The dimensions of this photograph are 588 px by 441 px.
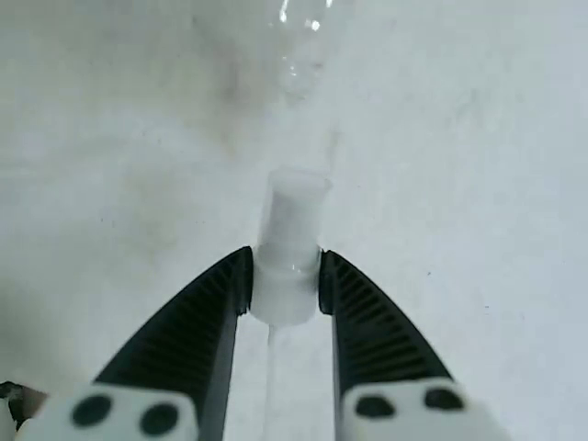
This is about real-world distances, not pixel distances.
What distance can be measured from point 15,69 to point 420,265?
0.659ft

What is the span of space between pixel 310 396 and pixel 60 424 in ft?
0.590

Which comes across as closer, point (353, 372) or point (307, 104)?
point (353, 372)

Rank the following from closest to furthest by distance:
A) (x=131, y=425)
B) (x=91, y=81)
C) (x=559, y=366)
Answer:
(x=131, y=425), (x=91, y=81), (x=559, y=366)

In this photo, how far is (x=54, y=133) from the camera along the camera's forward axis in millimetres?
176

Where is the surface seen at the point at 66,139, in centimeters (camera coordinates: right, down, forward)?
(-10.0, -3.5, 17.7)

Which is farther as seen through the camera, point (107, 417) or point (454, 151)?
point (454, 151)

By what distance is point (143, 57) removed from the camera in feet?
0.560

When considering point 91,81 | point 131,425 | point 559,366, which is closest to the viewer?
point 131,425

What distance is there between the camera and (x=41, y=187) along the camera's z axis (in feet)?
0.597

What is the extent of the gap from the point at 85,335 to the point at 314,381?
0.395 ft

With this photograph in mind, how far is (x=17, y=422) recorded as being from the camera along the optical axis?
0.697ft

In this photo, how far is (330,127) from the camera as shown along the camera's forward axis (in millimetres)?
187

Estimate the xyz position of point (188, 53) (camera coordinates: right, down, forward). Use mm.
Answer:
(-47, -69, 172)

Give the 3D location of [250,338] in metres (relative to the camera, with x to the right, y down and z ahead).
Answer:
(-0.027, 0.061, 0.216)

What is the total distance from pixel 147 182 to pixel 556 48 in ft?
0.641

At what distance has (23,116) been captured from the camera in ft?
0.566

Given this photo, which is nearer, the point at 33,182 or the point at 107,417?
the point at 107,417

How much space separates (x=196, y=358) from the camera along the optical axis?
8.9 centimetres

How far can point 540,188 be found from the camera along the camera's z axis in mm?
208

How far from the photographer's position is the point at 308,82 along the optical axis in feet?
0.592

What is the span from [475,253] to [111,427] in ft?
0.623

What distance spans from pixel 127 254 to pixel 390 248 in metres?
0.128
